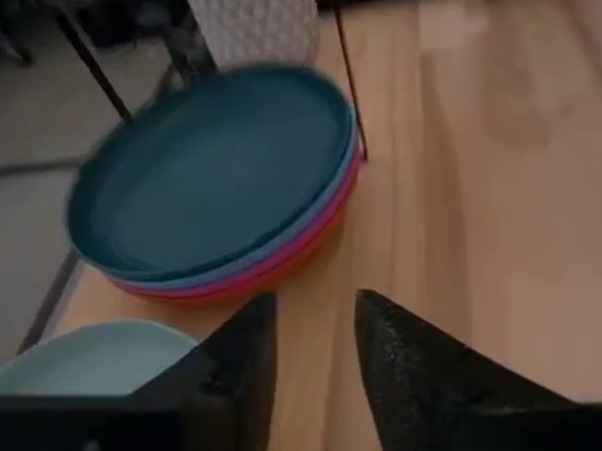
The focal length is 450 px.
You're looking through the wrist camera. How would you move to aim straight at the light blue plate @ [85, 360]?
left by 12.2 cm; down by 9.8 cm

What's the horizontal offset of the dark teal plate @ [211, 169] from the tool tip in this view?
left by 6.1 cm

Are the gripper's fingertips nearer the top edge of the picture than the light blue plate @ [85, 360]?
yes

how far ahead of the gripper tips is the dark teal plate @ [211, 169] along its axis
22.0 cm

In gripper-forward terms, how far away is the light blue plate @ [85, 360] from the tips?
11.8 cm

